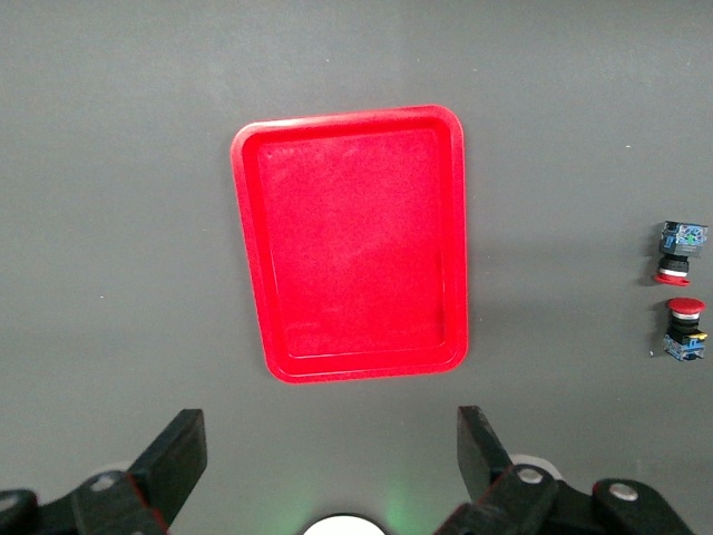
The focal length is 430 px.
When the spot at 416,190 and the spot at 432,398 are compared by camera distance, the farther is the spot at 432,398.
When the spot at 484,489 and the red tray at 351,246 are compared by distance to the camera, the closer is the spot at 484,489.
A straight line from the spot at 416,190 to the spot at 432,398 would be 29.6 centimetres long.
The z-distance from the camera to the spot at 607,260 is 55.7 centimetres.
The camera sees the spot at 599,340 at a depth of 59.1 centimetres.
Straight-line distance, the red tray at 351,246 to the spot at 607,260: 33.3 centimetres.
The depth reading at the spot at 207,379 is 60.5 centimetres.
